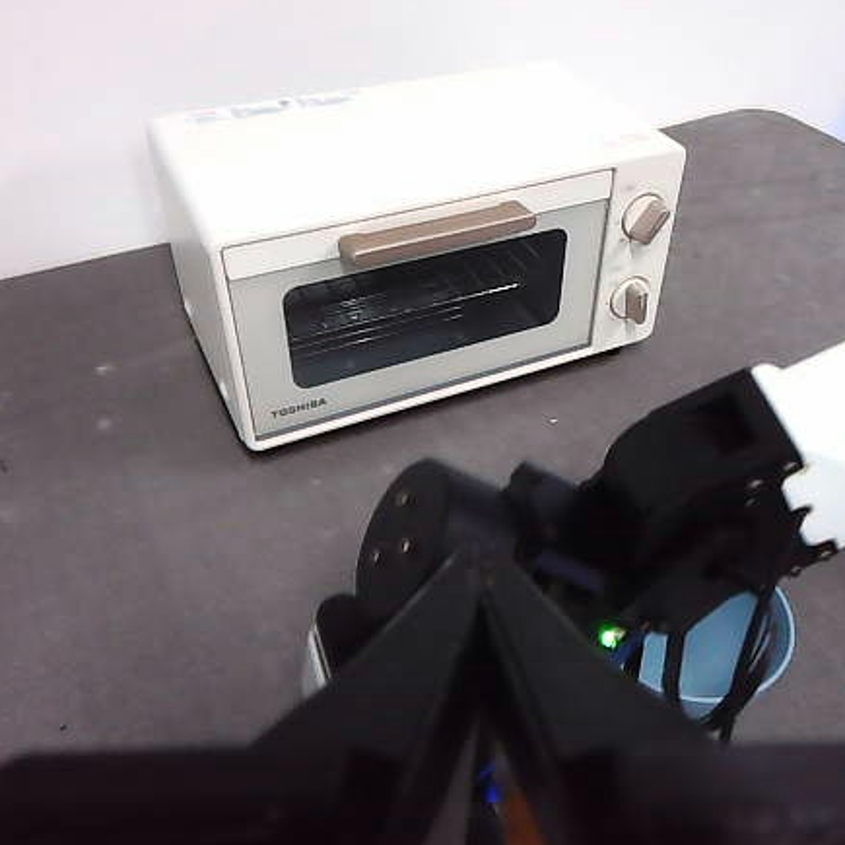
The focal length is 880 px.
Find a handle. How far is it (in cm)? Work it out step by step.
Position in the image: (457, 232)
Endpoints: (340, 255), (532, 215)
Apparent size = √((532 - 340)² + (255 - 215)²) = 196 px
Real size ≈ 13.4 cm
Depth = focal length · real size / apparent size = 880 · 13.4 / 196 = 60.2 cm
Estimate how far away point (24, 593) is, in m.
0.580
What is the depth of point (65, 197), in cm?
85.0
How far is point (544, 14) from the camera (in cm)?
100.9
